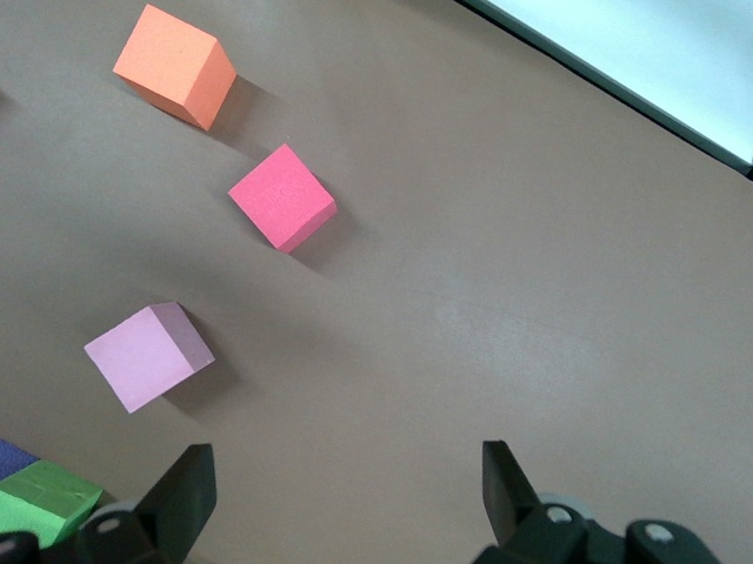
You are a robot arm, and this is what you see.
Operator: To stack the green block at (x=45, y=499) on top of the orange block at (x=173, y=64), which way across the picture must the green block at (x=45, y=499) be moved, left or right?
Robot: right
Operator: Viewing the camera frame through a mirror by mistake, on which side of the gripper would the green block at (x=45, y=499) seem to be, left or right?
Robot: right
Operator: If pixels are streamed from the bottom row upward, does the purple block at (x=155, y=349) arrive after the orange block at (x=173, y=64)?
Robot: no
